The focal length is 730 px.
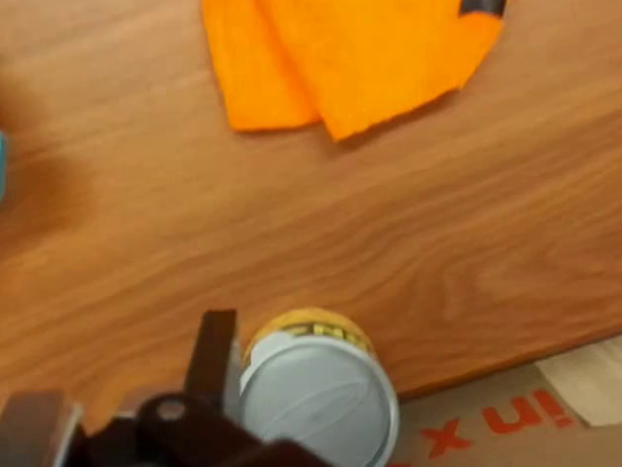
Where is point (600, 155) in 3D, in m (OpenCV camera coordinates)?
(0.129, -0.034, 0.325)

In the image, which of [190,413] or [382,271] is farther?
[382,271]

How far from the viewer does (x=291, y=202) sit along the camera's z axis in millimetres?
327

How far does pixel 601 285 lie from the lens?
1.087 feet

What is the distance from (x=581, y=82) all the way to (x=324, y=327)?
0.514 ft

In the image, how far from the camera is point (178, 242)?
32.8cm

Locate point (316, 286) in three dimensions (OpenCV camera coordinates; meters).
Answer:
(0.003, 0.024, 0.331)

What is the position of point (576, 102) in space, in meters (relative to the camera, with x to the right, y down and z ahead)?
(0.117, -0.058, 0.322)

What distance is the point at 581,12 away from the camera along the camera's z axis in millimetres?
318

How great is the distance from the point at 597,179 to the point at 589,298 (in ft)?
0.18

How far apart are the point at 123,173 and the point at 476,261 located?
0.16 meters

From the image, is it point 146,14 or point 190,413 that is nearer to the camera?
point 190,413

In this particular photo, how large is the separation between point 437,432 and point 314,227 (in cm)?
10.6

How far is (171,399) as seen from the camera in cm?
11.5

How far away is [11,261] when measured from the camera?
32.9 centimetres

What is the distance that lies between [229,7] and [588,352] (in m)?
0.22

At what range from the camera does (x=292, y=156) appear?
1.064 ft

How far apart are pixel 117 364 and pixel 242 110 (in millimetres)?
130

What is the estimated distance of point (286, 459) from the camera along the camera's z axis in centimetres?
9.4

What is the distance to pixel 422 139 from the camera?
32.4 centimetres
